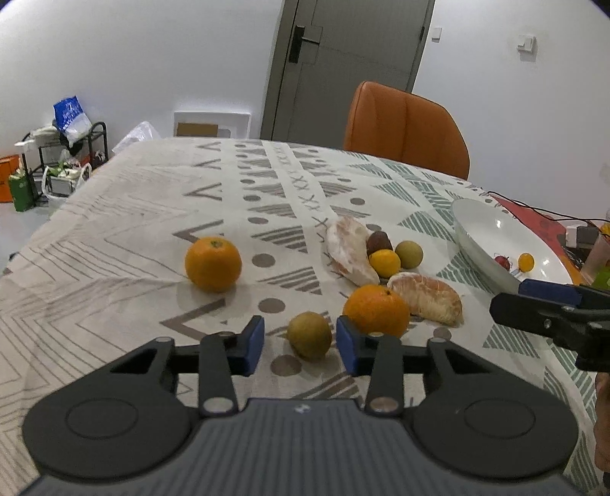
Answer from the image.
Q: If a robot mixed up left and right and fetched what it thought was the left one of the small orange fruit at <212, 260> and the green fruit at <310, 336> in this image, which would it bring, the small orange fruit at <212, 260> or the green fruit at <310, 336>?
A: the green fruit
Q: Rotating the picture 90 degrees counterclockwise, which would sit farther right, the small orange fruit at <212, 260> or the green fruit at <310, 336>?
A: the green fruit
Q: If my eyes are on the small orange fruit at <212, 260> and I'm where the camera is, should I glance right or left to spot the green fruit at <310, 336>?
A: right
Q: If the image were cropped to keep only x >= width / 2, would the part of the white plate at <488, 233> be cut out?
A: no
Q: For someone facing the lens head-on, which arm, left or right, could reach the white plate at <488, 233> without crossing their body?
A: left
